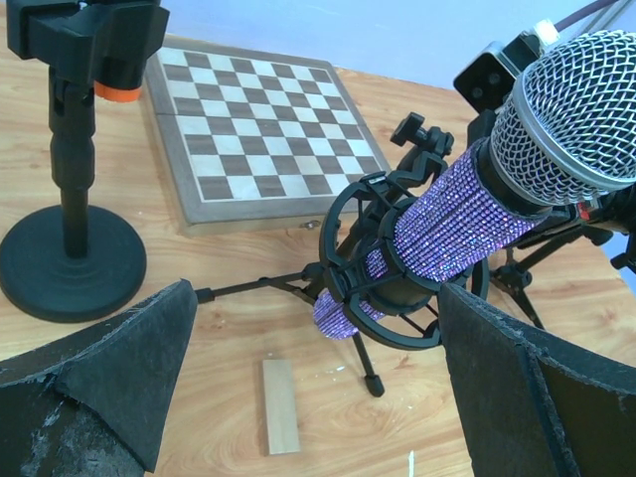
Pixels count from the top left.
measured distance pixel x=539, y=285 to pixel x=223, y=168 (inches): 18
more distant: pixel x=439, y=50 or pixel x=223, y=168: pixel x=439, y=50
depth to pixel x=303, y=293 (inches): 17
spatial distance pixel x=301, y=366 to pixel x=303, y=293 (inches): 3
